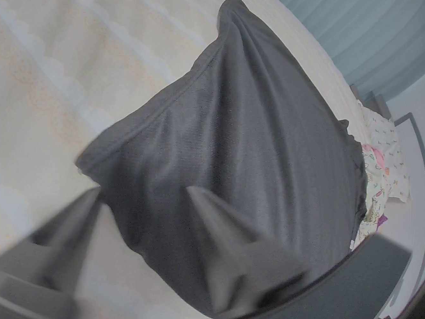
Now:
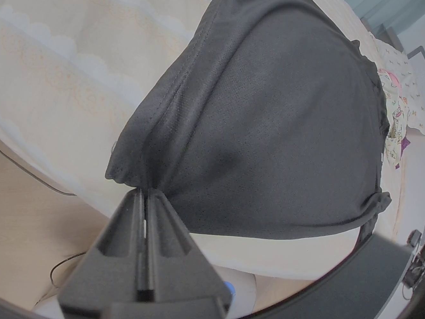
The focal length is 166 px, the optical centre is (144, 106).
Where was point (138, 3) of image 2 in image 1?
[66, 87]
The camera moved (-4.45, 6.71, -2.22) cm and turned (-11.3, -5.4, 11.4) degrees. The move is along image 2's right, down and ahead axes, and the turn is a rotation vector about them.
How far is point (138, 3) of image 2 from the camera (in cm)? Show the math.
Match in image 1: (66, 87)
Lens distortion: too large to triangulate
Estimated depth ≈ 13.6 cm
